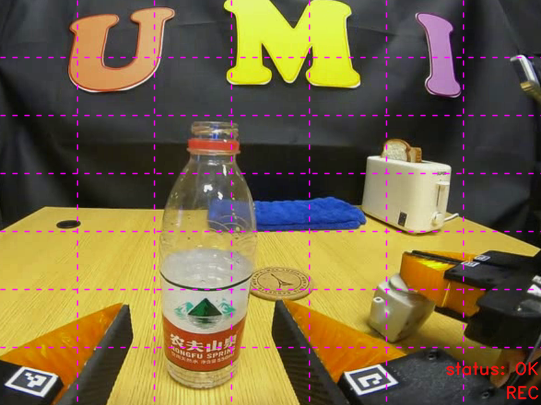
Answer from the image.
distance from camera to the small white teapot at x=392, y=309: 0.24 m
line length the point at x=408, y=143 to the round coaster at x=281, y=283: 0.59 m
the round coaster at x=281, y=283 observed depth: 0.36 m
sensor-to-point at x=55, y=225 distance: 0.46 m
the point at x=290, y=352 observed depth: 0.12 m
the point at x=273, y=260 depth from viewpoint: 0.43 m
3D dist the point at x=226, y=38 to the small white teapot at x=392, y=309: 0.72 m
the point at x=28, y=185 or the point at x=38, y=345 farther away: the point at x=28, y=185
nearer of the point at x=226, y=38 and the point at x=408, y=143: the point at x=226, y=38
